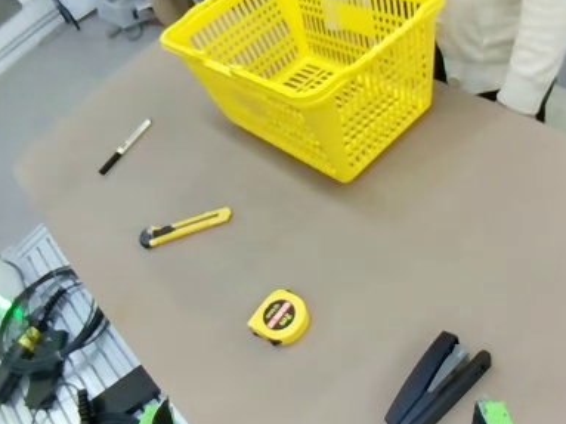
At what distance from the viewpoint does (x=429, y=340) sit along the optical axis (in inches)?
21.37

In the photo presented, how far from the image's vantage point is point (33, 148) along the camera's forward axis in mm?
1090

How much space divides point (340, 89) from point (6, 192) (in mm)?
2802

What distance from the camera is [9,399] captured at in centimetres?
86.3

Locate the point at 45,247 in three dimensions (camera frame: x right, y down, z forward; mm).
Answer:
(-515, 70, 1081)

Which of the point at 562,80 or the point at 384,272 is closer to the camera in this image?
the point at 384,272

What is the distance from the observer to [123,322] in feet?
2.289

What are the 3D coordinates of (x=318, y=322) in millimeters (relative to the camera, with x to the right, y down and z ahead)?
(40, 126, 602)

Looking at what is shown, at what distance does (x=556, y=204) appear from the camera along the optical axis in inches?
23.17

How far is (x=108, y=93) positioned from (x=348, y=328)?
79.6 centimetres

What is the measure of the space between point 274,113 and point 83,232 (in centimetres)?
39.3

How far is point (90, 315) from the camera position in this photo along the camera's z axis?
2.930 ft

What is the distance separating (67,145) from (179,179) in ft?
1.156

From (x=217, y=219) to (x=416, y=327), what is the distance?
322mm

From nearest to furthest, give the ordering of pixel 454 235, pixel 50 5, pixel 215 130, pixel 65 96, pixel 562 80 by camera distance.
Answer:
pixel 454 235, pixel 215 130, pixel 562 80, pixel 65 96, pixel 50 5

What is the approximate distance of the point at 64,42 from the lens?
3.957 meters

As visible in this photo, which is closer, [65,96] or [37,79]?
[65,96]

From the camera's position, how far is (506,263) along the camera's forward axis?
567mm

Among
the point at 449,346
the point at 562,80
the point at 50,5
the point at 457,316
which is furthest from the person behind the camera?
the point at 50,5

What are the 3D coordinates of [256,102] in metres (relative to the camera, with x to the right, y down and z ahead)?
(-0.036, -0.143, 0.694)

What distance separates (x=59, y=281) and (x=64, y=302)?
55 millimetres

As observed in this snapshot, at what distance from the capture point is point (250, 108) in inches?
28.80

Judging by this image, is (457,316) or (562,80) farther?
(562,80)
